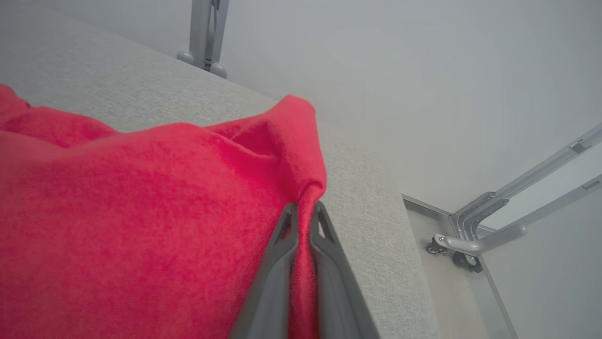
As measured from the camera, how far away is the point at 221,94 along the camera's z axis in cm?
28.4

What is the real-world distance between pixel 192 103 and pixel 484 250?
913 mm

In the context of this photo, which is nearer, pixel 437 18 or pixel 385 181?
pixel 385 181

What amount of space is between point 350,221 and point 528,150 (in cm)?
75.0

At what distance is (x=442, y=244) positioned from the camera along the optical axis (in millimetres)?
795

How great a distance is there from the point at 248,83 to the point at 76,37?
14.62 inches

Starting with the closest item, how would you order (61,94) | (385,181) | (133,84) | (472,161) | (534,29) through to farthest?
(61,94), (133,84), (385,181), (534,29), (472,161)

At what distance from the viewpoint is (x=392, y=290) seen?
0.21m

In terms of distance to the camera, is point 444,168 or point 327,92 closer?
point 327,92

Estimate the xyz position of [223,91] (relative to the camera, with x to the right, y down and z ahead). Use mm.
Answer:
(-98, -120, 291)

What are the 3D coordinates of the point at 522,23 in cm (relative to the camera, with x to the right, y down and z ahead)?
(44.9, -33.2, 44.3)

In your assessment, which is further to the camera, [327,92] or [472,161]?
[472,161]

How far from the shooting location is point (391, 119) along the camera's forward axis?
0.62m

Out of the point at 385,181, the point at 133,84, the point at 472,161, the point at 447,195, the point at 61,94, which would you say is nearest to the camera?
the point at 61,94

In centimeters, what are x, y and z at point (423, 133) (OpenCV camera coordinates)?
(34.0, -15.0, 64.1)

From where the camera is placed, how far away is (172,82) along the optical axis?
0.26 metres

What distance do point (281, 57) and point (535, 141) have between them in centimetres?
72.9

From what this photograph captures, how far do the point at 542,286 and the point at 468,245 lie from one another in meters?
0.22

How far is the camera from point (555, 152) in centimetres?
64.5

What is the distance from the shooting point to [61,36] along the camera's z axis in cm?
23.4

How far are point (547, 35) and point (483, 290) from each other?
731 mm

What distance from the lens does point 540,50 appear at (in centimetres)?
47.3

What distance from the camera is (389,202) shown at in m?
0.29
